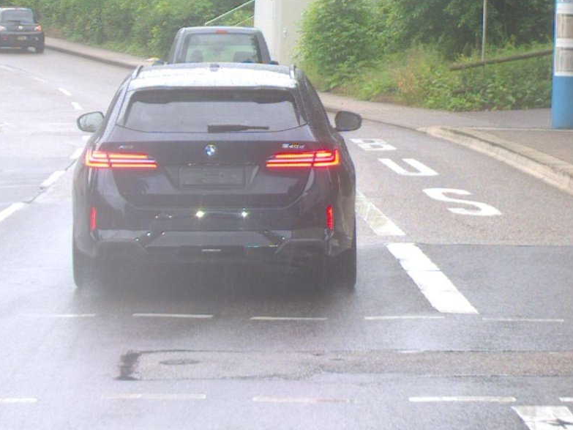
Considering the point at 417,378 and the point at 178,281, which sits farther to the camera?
the point at 178,281

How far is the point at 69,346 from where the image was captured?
48.7 feet

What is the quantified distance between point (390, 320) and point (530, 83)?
35.6m

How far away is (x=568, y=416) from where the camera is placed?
1148 cm

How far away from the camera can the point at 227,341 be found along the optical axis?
15.5 m

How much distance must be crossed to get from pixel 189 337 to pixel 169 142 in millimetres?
1233

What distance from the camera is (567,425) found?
11.1 metres

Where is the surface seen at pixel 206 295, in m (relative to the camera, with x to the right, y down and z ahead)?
(-0.50, 0.50, 15.61)

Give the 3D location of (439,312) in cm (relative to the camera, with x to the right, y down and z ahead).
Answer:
(96, 61, 1581)

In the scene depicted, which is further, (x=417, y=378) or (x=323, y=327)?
(x=323, y=327)

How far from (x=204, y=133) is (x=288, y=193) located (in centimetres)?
64

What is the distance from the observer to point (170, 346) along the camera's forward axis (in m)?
15.3

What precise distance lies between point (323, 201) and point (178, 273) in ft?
3.32

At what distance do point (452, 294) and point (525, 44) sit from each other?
130ft

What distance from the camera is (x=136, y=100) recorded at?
50.8ft

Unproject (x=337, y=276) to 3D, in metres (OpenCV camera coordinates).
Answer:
(0.32, 0.38, 15.94)

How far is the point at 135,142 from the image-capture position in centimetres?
1557

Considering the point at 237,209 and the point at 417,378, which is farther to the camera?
the point at 237,209

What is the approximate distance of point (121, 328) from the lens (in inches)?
606

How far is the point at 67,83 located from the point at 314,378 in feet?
10.8

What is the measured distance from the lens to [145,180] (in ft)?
50.8
